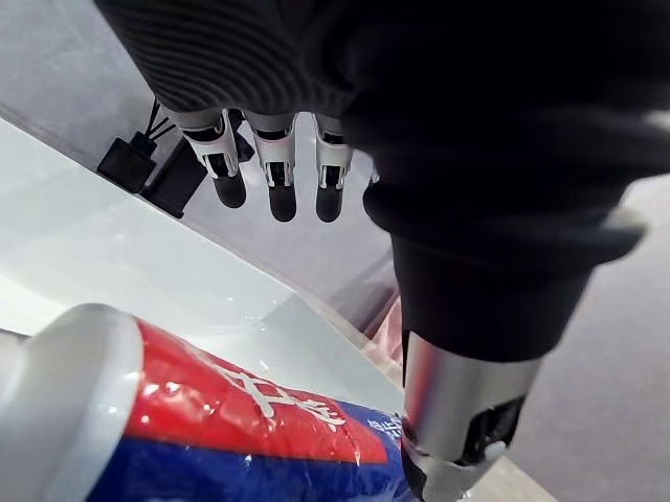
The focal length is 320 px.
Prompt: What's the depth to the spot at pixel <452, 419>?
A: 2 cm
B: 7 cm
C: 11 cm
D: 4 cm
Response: B

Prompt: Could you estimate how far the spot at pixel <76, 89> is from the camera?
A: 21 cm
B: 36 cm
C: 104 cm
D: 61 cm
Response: B

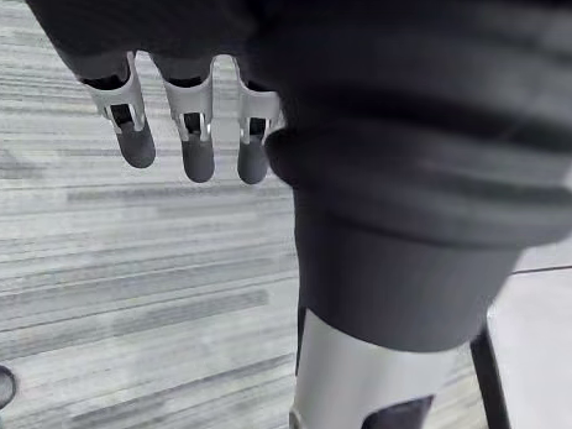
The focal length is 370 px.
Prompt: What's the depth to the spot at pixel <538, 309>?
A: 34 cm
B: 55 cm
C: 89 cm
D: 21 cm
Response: C

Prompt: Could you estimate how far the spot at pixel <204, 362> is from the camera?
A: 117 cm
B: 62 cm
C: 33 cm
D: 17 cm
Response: B

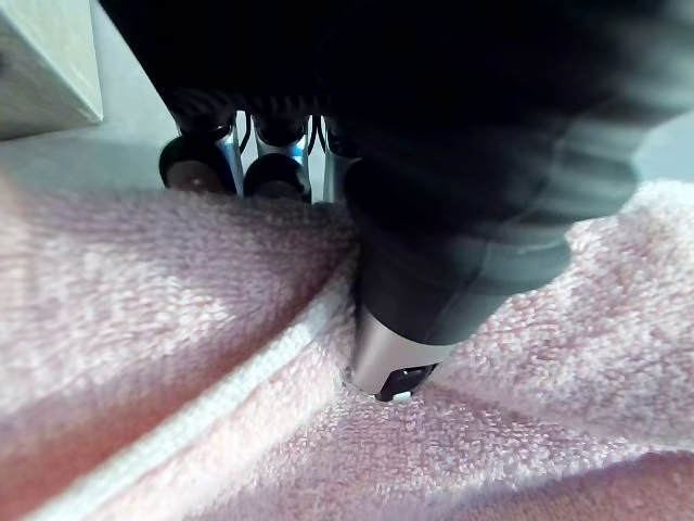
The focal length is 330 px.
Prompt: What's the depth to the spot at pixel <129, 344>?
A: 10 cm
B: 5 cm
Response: A

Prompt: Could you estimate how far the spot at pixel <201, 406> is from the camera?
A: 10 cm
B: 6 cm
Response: A

